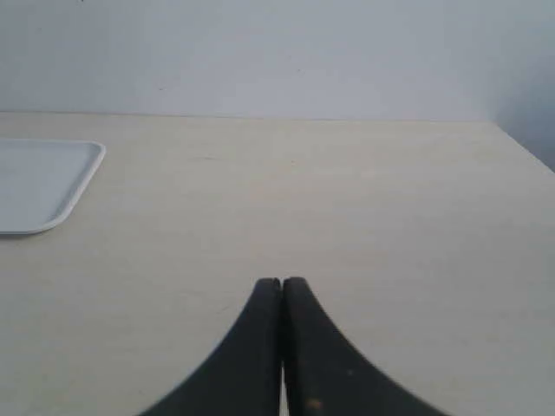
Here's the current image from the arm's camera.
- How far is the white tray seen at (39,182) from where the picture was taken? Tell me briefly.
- The depth of the white tray seen at (39,182) is 49.3 centimetres.
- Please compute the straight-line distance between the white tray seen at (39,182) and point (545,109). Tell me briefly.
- The 3D distance between the white tray seen at (39,182) and point (545,109) comes to 75.6 centimetres.
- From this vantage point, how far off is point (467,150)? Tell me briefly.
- The range from the camera to point (467,150) is 62.9 centimetres.
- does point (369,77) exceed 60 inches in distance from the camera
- No.
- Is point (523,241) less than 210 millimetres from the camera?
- No.
